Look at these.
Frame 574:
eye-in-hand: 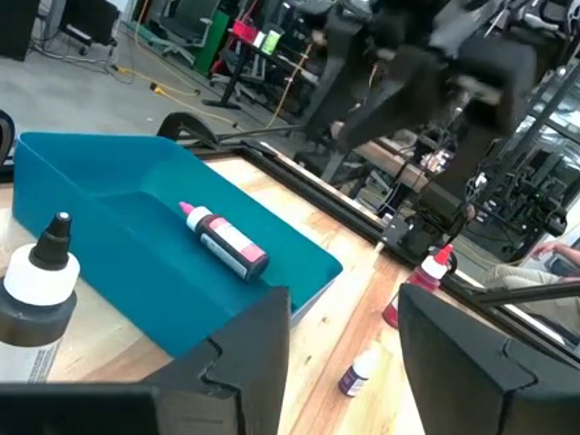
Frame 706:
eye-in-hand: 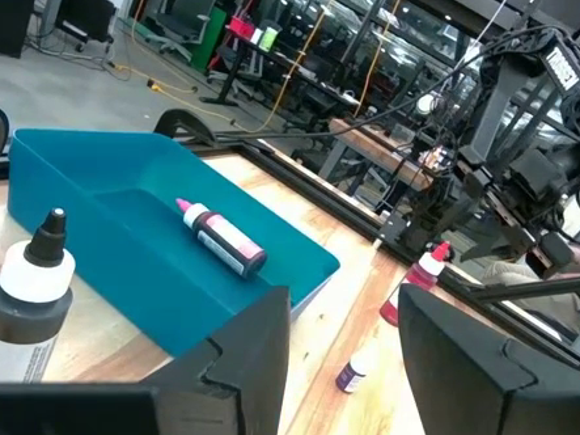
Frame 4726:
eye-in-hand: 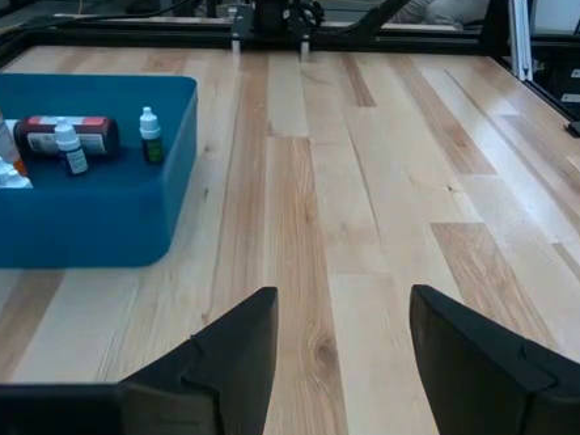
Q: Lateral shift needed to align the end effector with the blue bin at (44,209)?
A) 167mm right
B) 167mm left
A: B
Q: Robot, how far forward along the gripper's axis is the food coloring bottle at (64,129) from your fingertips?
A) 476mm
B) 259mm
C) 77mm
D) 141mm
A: B
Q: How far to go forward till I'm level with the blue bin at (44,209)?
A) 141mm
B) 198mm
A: A
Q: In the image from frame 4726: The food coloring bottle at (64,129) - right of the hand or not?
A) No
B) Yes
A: A
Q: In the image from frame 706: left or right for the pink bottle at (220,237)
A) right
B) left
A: B
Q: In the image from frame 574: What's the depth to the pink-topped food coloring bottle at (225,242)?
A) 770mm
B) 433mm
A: B
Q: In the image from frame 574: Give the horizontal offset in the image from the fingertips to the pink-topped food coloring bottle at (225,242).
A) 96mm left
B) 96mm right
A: A
